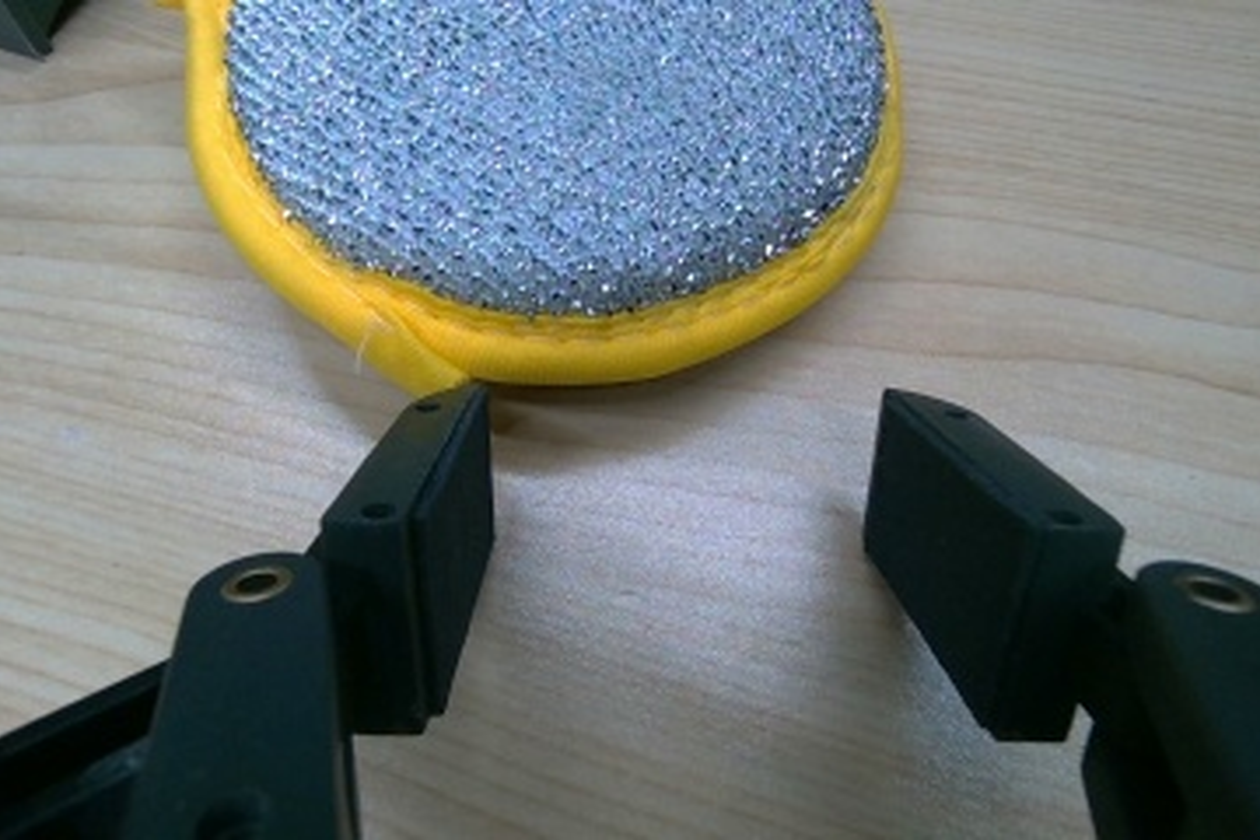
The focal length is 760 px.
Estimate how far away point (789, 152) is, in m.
0.116
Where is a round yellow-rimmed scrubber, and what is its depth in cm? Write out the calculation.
Location: (551, 187)
Opposite edges: (208, 196), (890, 196)
Size in pixels = 890 - 208 = 682 px
Actual size: about 10.6 cm
Distance from the camera = focal length * actual size / size in pixels = 760 * 10.6 / 682 = 11.8 cm
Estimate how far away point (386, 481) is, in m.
0.072
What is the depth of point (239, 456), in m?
0.116
